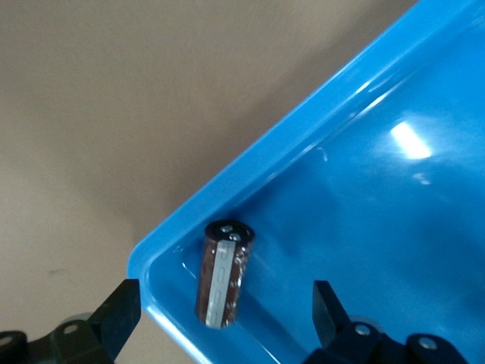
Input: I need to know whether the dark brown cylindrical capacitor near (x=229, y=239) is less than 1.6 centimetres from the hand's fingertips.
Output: no
